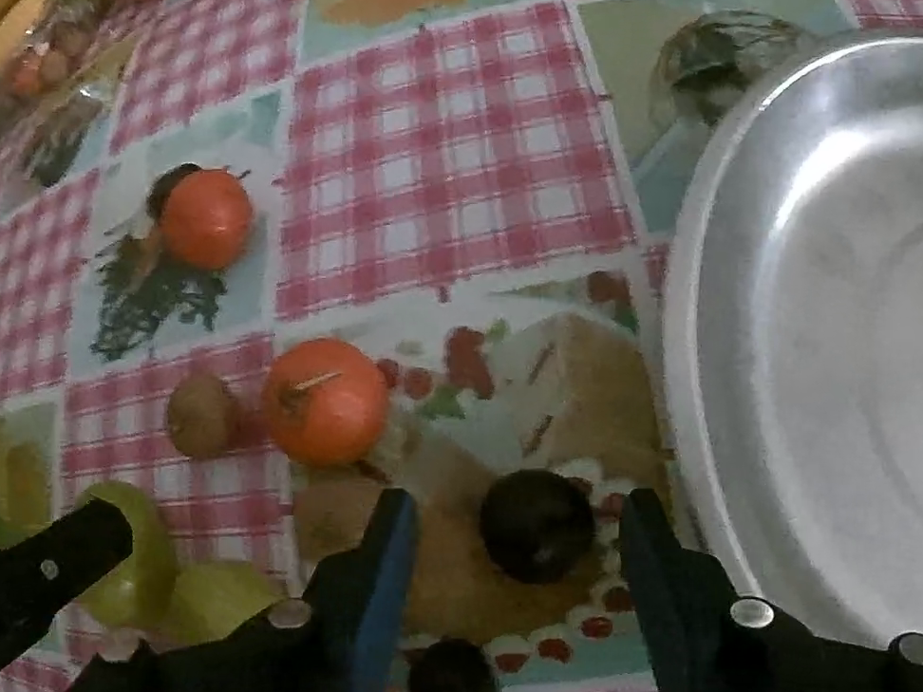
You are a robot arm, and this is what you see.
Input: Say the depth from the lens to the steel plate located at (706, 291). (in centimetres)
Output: Estimated at 13.4 cm.
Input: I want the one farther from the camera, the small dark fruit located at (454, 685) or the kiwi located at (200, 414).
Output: My answer is the kiwi.
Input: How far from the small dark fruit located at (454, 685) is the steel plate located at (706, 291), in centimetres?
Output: Estimated: 11.4 cm.
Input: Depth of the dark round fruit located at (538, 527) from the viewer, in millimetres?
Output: That's 134 mm.
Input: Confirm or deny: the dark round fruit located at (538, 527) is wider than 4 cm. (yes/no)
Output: No.
